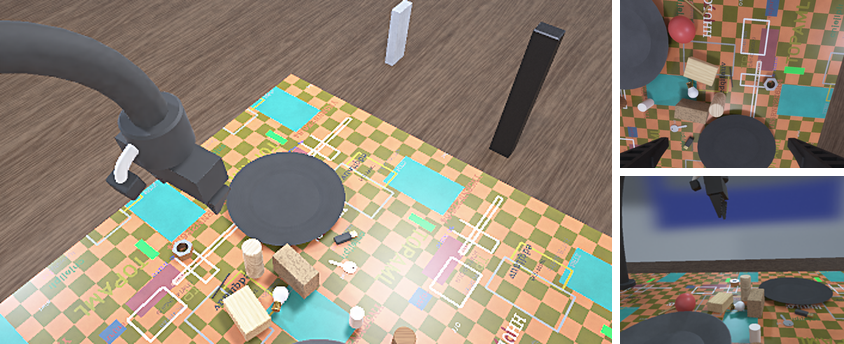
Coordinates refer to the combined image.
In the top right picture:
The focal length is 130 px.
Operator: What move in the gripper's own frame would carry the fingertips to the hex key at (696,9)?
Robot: Move the gripper 7 centimeters left, 18 centimeters up and 24 centimeters forward.
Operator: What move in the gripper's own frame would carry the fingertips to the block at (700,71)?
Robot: Move the gripper 7 centimeters left, 4 centimeters up and 23 centimeters forward.
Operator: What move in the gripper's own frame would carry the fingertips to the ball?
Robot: Move the gripper 10 centimeters left, 12 centimeters up and 19 centimeters forward.
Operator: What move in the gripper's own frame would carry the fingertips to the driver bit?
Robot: Move the gripper 0 centimeters right, 2 centimeters up and 25 centimeters forward.
